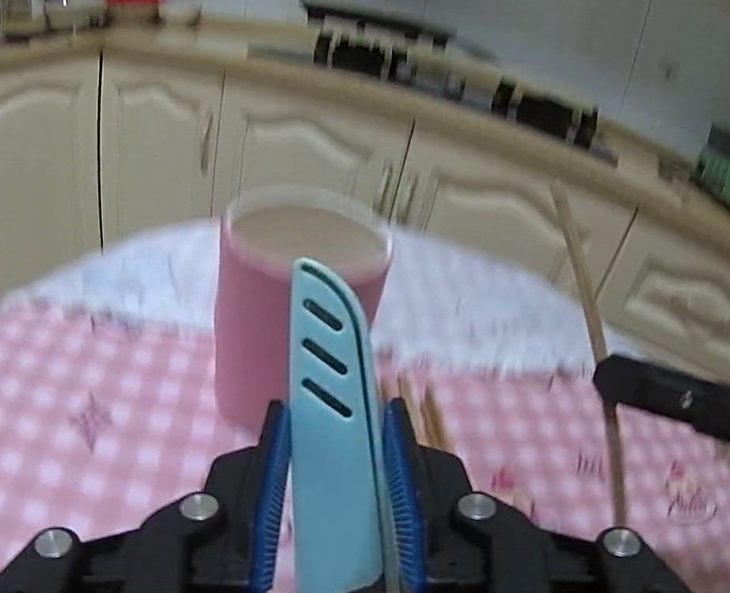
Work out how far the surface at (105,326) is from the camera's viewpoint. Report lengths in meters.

Close to 0.286 m.

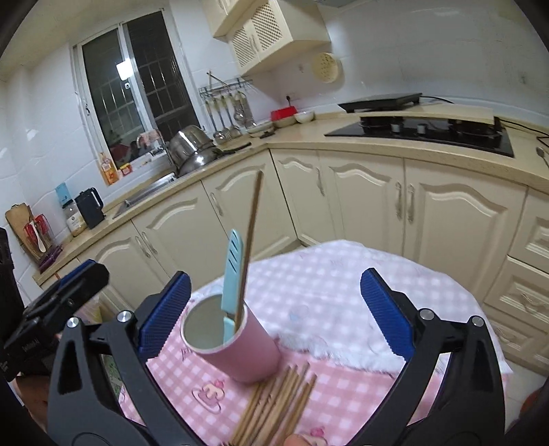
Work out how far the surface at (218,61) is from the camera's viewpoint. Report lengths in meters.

Close to 1.370 m.

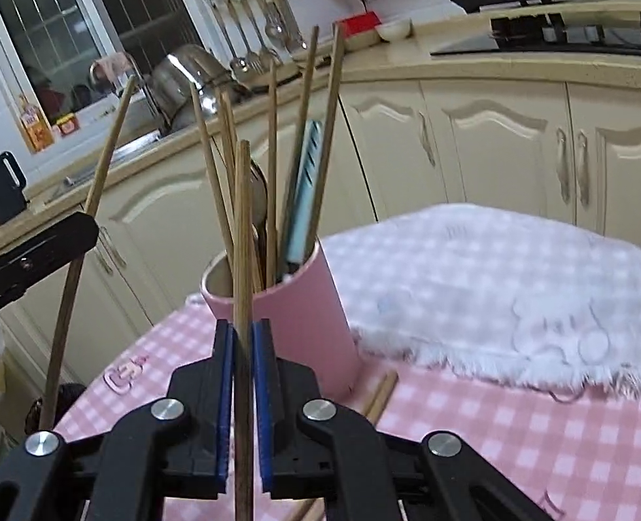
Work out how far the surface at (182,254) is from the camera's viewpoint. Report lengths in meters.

Close to 1.170 m.

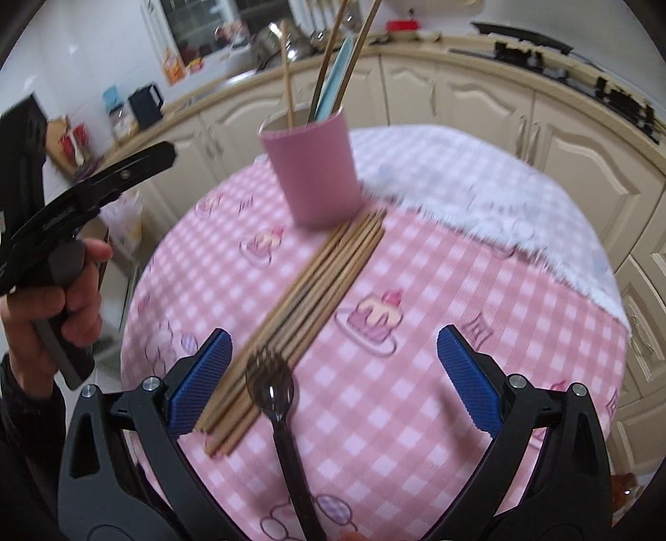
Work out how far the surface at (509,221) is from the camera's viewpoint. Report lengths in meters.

Close to 0.214 m.

